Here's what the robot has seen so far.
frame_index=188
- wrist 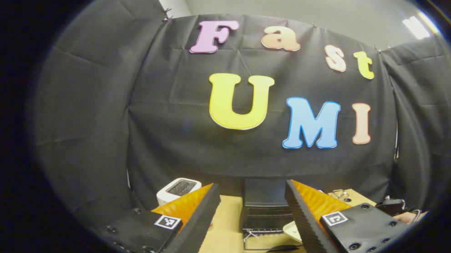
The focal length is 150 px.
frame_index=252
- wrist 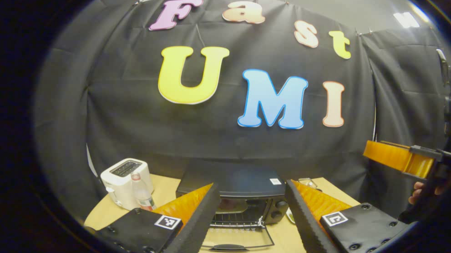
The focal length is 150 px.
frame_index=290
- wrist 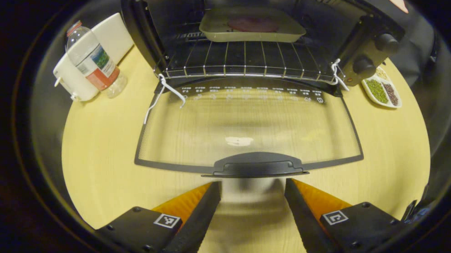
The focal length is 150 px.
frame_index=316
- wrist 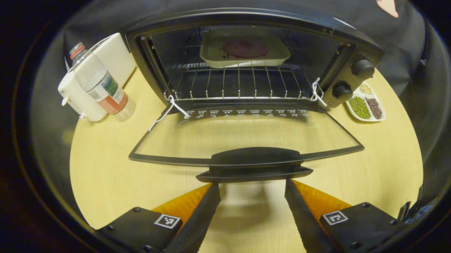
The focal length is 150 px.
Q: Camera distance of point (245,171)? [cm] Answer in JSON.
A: {"estimate_cm": 13.0}
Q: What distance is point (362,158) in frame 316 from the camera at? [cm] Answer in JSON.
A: {"estimate_cm": 18.7}
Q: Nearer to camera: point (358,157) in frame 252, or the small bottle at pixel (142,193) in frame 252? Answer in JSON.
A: {"estimate": "small bottle at pixel (142,193) in frame 252"}
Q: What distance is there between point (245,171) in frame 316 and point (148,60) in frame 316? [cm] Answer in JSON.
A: {"estimate_cm": 19.0}
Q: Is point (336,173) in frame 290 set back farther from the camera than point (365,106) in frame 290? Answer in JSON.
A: {"estimate": false}
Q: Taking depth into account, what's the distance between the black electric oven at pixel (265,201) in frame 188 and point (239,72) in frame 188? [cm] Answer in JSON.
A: {"estimate_cm": 74.0}
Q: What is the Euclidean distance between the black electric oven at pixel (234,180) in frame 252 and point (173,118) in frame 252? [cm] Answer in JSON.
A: {"estimate_cm": 43.1}
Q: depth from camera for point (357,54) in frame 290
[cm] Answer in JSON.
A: {"estimate_cm": 10.4}
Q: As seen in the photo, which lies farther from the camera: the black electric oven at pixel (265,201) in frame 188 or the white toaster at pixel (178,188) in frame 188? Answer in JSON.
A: {"estimate": "white toaster"}
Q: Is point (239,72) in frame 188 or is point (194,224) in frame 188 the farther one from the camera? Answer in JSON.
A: {"estimate": "point (239,72) in frame 188"}
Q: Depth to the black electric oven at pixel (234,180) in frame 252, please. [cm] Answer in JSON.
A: {"estimate_cm": 45.0}
